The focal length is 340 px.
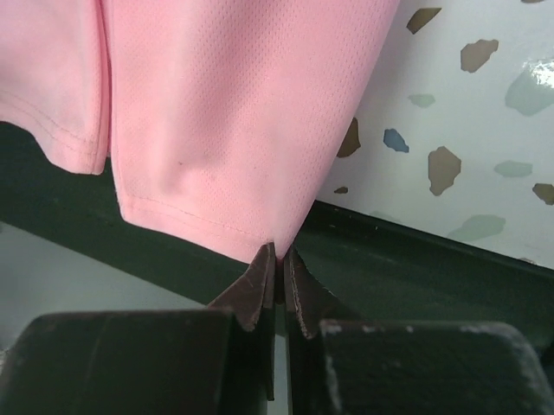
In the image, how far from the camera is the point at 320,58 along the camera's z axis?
0.108m

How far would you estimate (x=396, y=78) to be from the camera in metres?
0.117

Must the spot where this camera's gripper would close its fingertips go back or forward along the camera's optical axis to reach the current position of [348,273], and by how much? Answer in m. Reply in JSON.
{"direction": "forward", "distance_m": 0.026}

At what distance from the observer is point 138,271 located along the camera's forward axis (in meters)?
0.249

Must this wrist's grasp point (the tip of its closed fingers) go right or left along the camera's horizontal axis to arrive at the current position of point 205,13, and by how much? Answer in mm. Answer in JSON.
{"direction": "left", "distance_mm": 25}

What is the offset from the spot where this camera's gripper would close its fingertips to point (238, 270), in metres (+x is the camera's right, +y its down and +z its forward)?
(-0.026, 0.017, 0.055)

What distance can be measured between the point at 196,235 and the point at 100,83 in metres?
0.078

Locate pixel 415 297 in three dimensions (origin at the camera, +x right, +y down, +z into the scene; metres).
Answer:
(0.065, 0.042, 0.168)

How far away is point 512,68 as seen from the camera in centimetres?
10.4

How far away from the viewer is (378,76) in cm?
11.9

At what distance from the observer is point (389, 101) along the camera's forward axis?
0.403 ft

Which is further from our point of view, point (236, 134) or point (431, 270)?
point (431, 270)

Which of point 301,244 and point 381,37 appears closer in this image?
point 381,37

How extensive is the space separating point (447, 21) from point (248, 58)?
2.54 inches

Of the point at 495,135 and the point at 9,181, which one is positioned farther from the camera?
the point at 9,181

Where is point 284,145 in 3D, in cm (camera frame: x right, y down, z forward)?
(0.0, -2.4, 12.4)

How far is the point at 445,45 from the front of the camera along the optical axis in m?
0.107

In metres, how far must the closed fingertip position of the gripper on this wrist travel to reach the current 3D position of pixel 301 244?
0.029

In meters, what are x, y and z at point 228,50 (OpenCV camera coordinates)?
(-0.019, -0.056, 0.117)

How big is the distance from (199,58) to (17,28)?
108mm

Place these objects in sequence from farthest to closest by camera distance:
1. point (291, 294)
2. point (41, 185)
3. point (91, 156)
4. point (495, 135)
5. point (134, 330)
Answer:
point (41, 185), point (91, 156), point (495, 135), point (291, 294), point (134, 330)

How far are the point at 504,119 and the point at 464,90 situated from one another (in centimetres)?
1.7

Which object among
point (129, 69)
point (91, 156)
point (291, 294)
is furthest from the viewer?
point (91, 156)

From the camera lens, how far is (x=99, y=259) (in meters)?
0.262

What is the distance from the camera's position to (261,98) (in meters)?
0.124

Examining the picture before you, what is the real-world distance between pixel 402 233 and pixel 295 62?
3.41 inches
